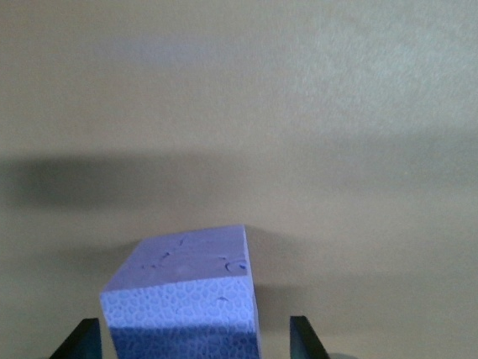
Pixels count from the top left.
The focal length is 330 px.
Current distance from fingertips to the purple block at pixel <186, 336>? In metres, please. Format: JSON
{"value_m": 0.036}

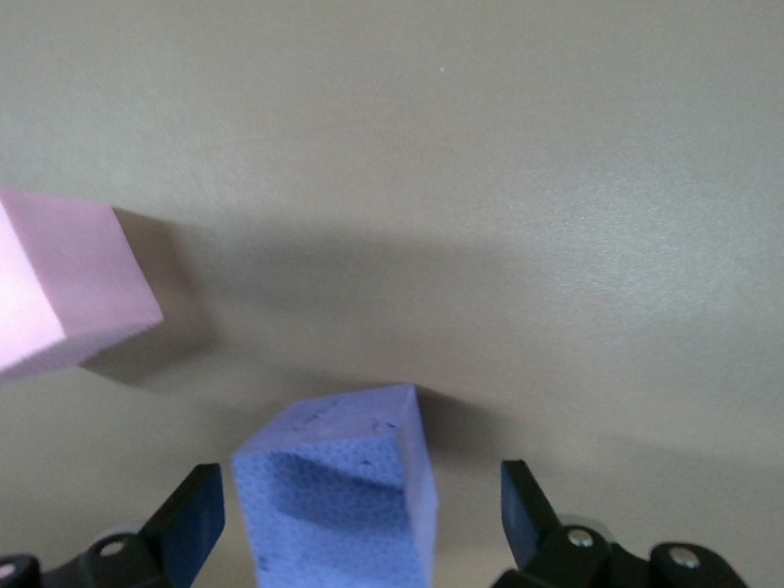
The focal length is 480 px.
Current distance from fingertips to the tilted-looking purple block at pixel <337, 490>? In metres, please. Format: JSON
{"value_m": 0.011}

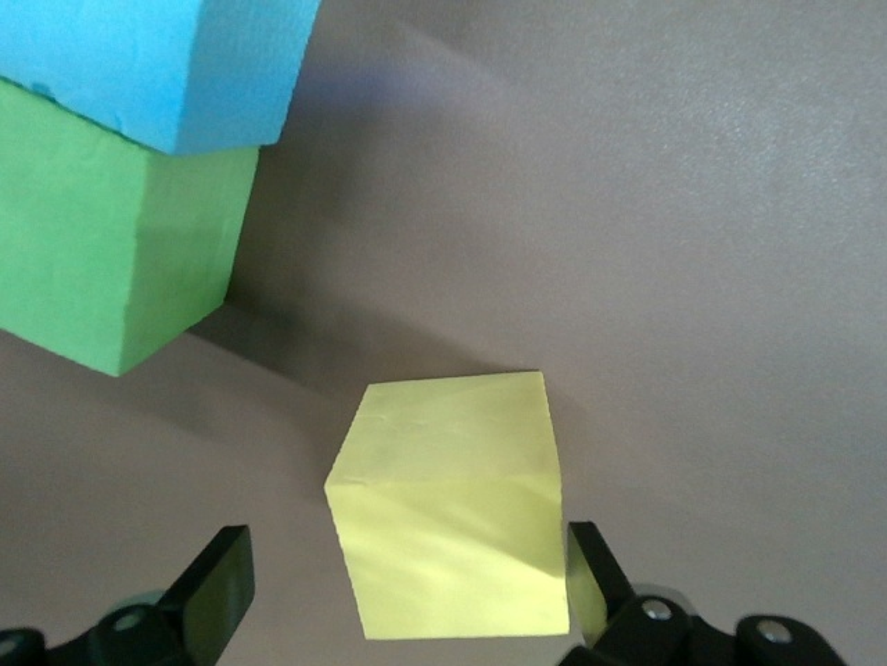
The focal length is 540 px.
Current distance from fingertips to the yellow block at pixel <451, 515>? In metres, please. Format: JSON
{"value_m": 0.025}

